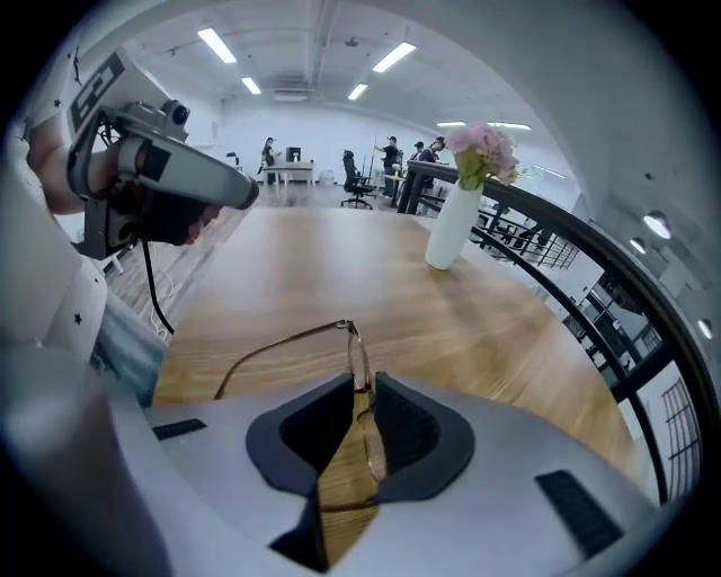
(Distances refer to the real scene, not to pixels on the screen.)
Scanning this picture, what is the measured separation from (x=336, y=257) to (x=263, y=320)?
0.622 feet

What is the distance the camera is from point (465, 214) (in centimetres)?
28.2

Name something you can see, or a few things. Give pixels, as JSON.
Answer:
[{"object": "glasses", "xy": [357, 351]}]

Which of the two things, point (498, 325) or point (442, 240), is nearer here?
point (498, 325)

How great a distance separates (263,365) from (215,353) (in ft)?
0.206

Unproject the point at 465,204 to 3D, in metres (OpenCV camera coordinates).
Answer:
(0.198, -0.161, 0.272)

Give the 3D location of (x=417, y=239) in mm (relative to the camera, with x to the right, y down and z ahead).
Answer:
(171, -153, 490)

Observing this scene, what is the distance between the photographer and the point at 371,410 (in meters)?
0.141

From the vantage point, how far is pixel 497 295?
1.081ft

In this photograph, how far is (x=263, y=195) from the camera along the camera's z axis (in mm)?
3581

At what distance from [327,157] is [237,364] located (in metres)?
6.101

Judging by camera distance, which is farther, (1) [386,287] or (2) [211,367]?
(1) [386,287]

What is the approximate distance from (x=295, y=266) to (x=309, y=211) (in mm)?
347

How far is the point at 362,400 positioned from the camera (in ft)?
0.488

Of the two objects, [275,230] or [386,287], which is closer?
[386,287]

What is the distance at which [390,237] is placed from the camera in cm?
46.6

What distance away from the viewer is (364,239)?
42.5 centimetres

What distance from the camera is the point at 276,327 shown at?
19.6 cm
